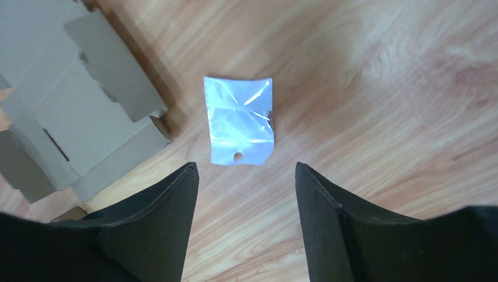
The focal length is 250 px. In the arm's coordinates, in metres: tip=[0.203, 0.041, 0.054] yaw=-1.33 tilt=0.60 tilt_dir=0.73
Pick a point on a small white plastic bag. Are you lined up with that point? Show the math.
Small white plastic bag: at (239, 99)
Where the gripper would land if it went straight down: (256, 143)
Gap right in the image: about -0.013 m
Gap up in the image: about 0.033 m
Image right, in the arm's axes = (cos(yaw), sin(yaw)) = (cos(-1.33), sin(-1.33)) = (0.238, -0.971)
Image up, in the arm's axes = (-sin(yaw), cos(yaw)) = (0.971, 0.238)
Move = gap right * image right + gap up * image up = -0.013 * (0.238, -0.971) + 0.033 * (0.971, 0.238) = (0.029, 0.020) m
New position = tip + move = (0.203, 0.041) + (0.029, 0.020) = (0.232, 0.061) m
Distance to move = sqrt(0.029^2 + 0.020^2) = 0.035 m
Lined up (within 0.02 m)? 0.035 >= 0.02, so no
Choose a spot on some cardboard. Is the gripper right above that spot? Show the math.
Cardboard: at (81, 106)
Where the gripper would land if it went straight down: (256, 143)
Gap right in the image: about -0.163 m
Gap up in the image: about 0.020 m
Image right, in the arm's axes = (cos(yaw), sin(yaw)) = (cos(-1.33), sin(-1.33)) = (0.238, -0.971)
Image up, in the arm's axes = (-sin(yaw), cos(yaw)) = (0.971, 0.238)
Move = gap right * image right + gap up * image up = -0.163 * (0.238, -0.971) + 0.020 * (0.971, 0.238) = (-0.019, 0.163) m
New position = tip + move = (0.203, 0.041) + (-0.019, 0.163) = (0.184, 0.204) m
Distance to move = sqrt((-0.019)^2 + 0.163^2) = 0.164 m
Lined up (within 0.02 m)? 0.164 >= 0.02, so no
